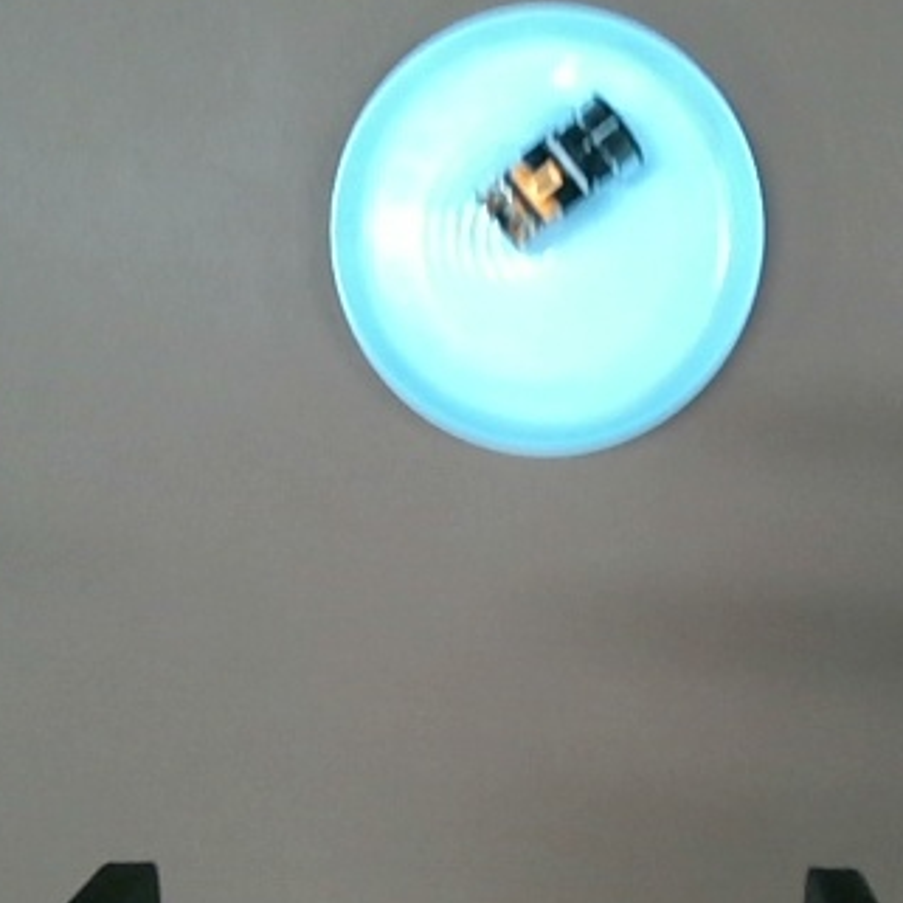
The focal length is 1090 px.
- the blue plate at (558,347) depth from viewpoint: 0.489 meters
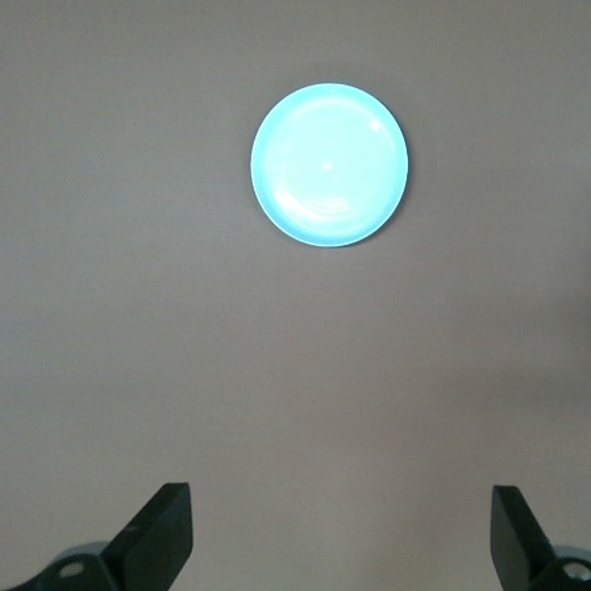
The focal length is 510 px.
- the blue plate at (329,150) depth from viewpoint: 0.605 meters
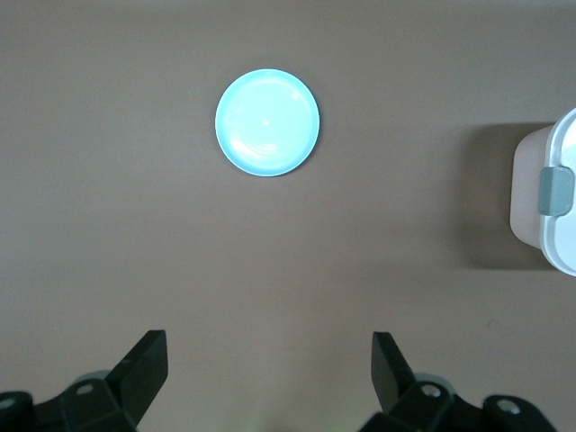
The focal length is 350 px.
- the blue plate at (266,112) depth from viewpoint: 0.626 meters
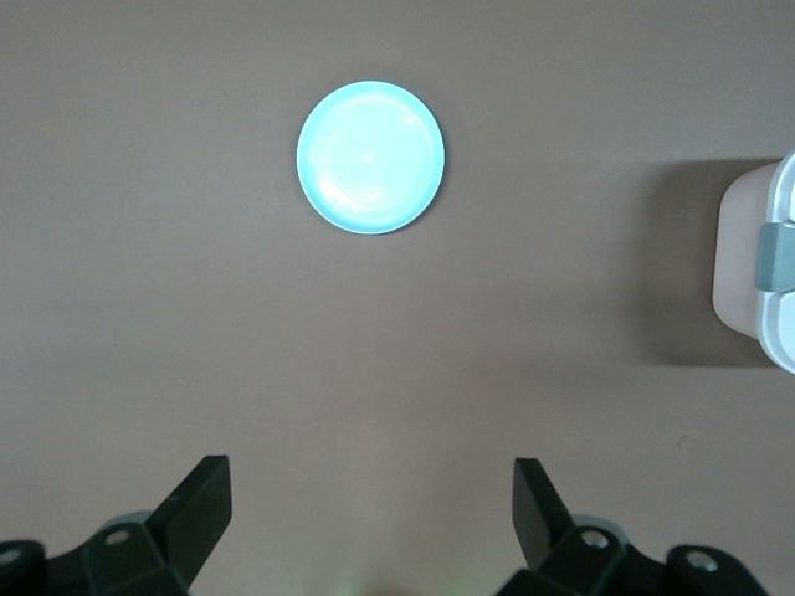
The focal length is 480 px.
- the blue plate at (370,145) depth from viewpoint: 0.609 meters
